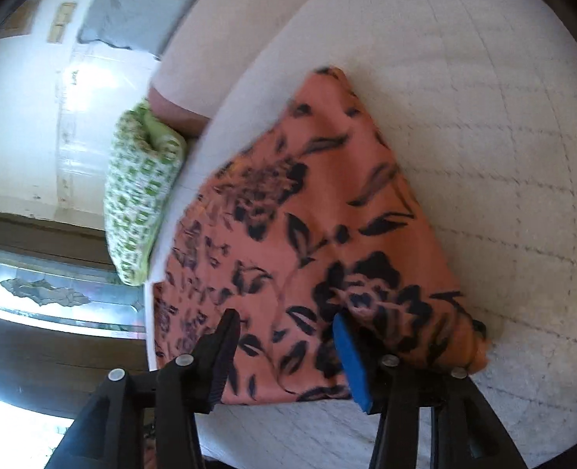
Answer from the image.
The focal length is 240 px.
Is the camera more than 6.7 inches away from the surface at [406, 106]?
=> No
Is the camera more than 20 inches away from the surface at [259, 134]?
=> No
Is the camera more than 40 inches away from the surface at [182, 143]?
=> No
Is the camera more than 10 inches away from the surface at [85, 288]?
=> Yes
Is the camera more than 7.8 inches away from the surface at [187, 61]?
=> Yes
